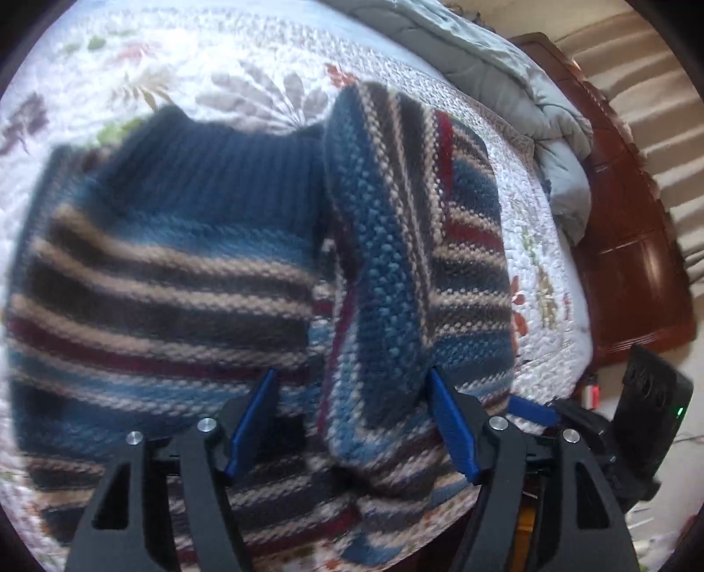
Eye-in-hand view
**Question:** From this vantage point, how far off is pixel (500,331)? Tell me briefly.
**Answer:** Close to 5.8 in.

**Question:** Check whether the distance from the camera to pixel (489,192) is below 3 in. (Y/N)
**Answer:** N

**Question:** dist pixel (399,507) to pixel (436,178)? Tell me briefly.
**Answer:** Roughly 6.6 in in a straight line.

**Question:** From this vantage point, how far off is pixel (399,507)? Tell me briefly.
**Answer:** Looks like 4.0 in.

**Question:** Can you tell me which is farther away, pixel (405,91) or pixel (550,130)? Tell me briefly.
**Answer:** Pixel (550,130).

